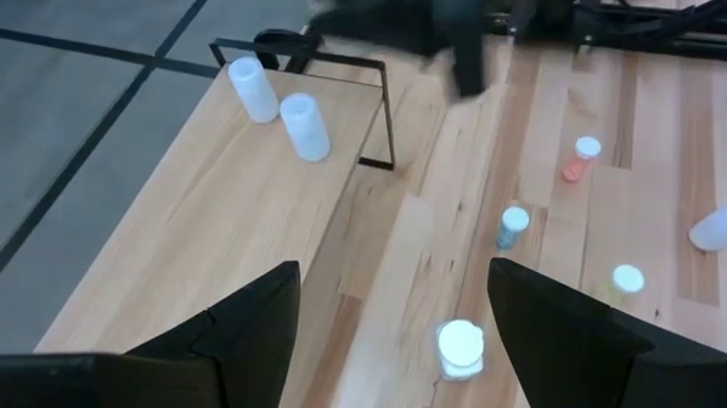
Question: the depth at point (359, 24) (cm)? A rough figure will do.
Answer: About 23cm.

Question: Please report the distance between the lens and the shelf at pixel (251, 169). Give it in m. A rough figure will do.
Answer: 0.38m.

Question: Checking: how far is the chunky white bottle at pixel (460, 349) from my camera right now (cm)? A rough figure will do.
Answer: It's roughly 34cm from the lens.

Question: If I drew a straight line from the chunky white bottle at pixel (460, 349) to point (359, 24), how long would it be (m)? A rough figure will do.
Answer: I'd say 0.27m.

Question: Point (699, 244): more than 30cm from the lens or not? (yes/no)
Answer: Yes

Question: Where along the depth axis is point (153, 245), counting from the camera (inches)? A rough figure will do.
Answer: 14in.

